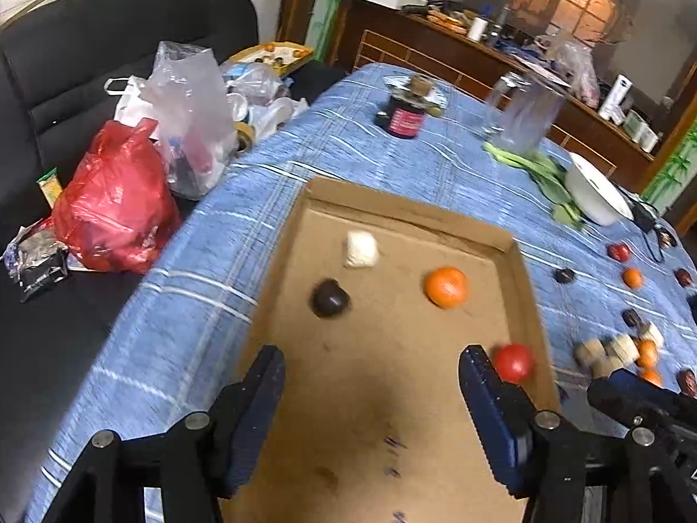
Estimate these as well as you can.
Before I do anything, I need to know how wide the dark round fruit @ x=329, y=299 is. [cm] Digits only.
2.4
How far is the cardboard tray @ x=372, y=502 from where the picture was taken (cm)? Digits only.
16.5
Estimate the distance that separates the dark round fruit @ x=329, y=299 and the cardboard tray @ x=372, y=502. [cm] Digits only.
13.3
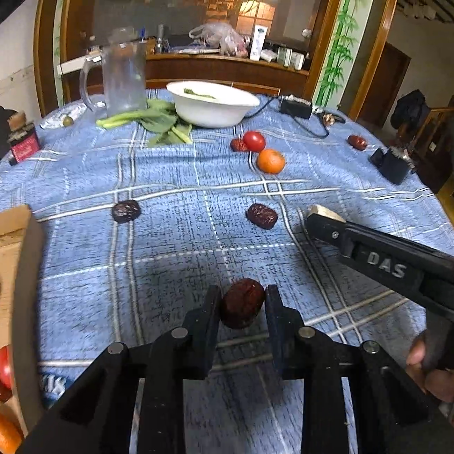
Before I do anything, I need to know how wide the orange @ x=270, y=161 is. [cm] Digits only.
3.3
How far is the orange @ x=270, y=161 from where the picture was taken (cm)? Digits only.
23.6
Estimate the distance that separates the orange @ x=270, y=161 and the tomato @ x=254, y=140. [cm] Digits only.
4.7
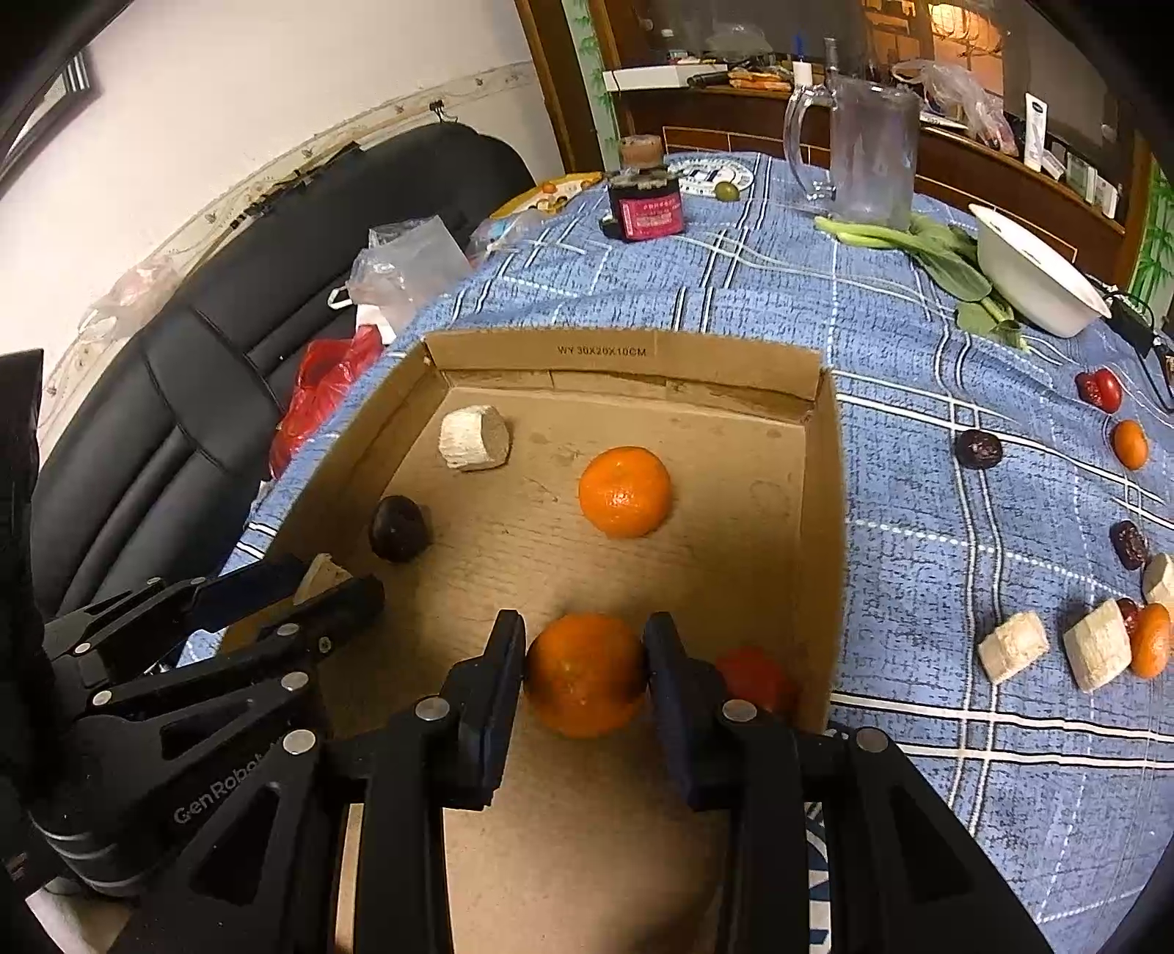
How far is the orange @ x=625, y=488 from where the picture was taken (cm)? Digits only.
15.3
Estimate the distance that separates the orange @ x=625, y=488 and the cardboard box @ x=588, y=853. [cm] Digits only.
12.2
